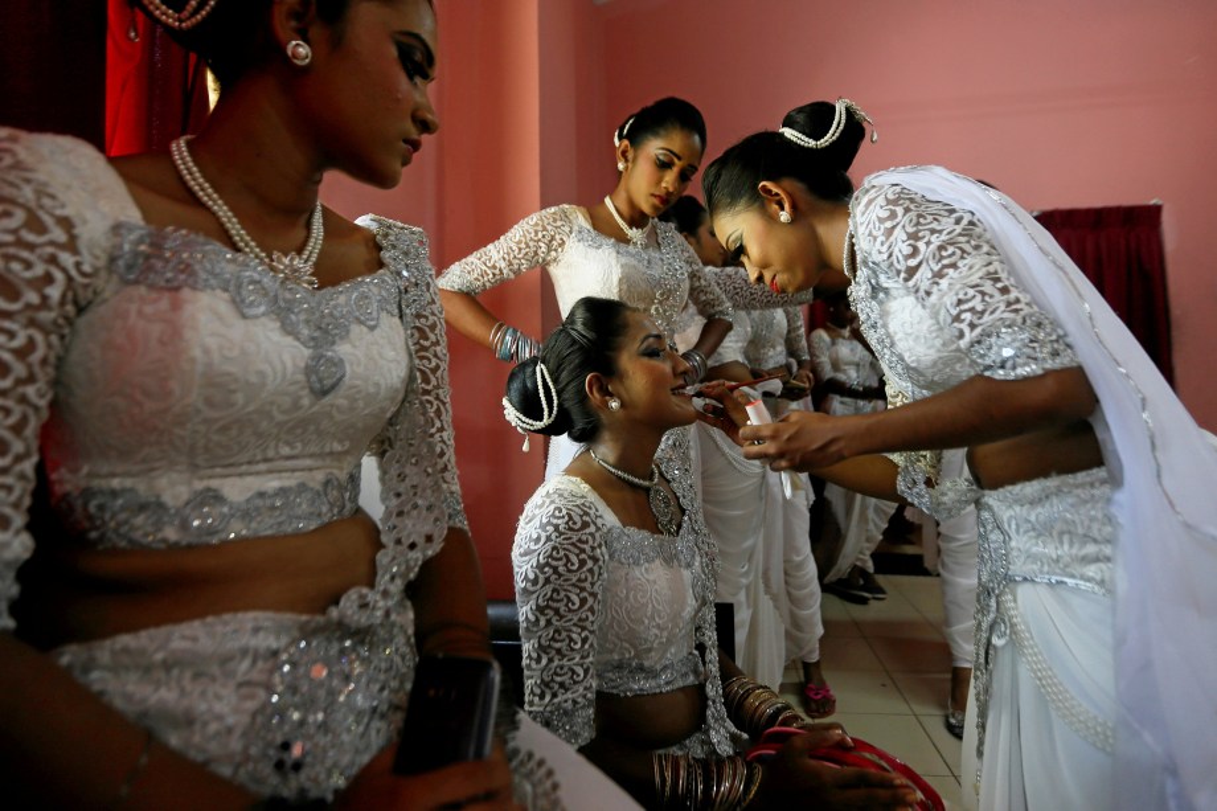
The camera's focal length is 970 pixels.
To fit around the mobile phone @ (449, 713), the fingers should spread 7.6cm.
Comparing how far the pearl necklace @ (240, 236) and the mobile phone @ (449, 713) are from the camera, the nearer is the mobile phone.
